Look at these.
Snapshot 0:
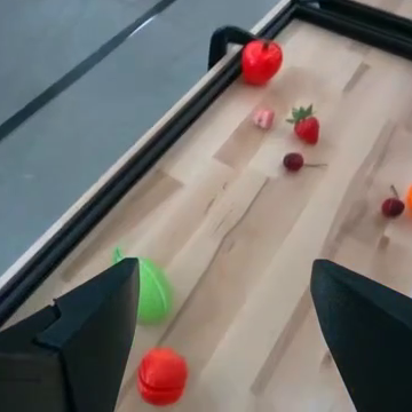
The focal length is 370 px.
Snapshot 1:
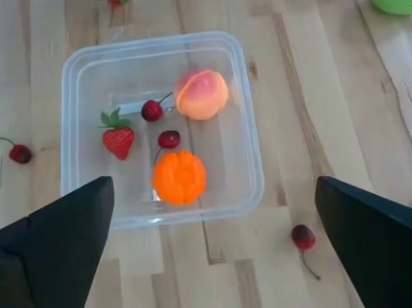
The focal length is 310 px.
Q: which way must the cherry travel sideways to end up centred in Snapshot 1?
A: Left.
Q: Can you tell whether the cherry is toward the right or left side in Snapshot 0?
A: Right.
